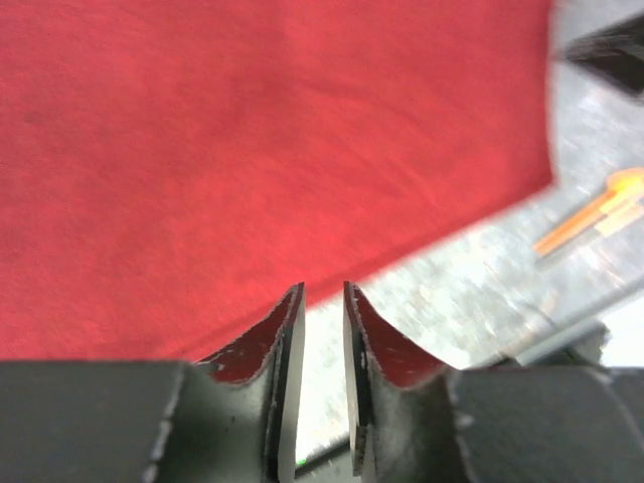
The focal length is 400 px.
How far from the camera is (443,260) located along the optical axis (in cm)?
36.7

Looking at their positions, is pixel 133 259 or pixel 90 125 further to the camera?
pixel 133 259

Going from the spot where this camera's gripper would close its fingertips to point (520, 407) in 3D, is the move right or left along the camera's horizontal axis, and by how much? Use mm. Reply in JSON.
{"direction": "right", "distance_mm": 18}

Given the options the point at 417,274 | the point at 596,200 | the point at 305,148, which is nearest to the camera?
the point at 305,148

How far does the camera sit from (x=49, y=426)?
1.24 inches

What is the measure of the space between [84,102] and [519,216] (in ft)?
1.259

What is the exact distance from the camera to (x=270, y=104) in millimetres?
252

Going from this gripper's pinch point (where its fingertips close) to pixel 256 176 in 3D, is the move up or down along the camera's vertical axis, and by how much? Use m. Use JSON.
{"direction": "up", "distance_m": 0.063}

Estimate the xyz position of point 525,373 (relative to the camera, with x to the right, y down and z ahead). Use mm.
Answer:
(17, 11, 34)

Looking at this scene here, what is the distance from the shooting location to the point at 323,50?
25.8 centimetres

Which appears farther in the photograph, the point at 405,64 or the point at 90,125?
the point at 405,64

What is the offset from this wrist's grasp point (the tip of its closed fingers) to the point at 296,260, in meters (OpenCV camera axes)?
(-0.021, -0.006, 0.142)

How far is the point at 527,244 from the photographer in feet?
1.384

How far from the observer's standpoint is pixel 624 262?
21.23 inches

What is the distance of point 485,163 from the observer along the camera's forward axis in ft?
1.175

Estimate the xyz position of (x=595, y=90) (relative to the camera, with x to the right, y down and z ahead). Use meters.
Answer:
(0.278, -0.159, 0.404)

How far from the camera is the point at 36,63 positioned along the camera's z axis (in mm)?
192

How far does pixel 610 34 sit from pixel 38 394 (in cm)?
36.6

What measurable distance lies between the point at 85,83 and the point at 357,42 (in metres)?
0.169

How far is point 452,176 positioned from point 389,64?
0.112 m

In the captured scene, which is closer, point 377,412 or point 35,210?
point 377,412

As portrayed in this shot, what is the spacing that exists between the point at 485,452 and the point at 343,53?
0.898 ft

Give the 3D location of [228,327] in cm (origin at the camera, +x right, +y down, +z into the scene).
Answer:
(-7.1, 6.0, 28.2)

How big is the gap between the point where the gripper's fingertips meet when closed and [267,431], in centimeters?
7.1

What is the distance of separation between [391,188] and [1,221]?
0.820 feet

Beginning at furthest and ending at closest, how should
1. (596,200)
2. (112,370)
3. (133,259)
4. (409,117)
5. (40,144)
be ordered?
1. (596,200)
2. (409,117)
3. (133,259)
4. (40,144)
5. (112,370)

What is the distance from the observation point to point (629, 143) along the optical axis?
1.517ft
